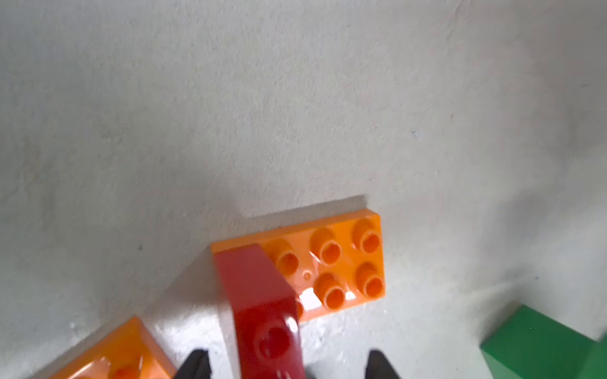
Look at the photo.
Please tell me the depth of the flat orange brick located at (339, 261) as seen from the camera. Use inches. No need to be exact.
5 in.
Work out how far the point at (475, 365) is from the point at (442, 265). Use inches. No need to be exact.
2 in.
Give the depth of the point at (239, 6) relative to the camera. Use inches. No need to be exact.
5 in.
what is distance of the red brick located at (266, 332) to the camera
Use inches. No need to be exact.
3 in.
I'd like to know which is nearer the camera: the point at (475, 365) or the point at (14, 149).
The point at (14, 149).
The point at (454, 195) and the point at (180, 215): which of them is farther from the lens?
The point at (454, 195).
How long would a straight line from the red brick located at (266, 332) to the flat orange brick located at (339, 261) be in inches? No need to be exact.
2 in.
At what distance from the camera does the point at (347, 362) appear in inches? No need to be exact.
6 in.
